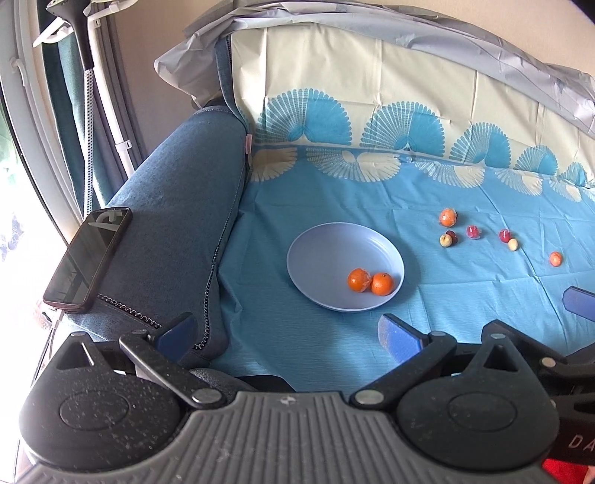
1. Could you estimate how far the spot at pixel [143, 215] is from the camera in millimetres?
334
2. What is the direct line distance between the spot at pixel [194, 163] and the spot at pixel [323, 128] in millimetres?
396
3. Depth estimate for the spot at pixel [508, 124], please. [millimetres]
632
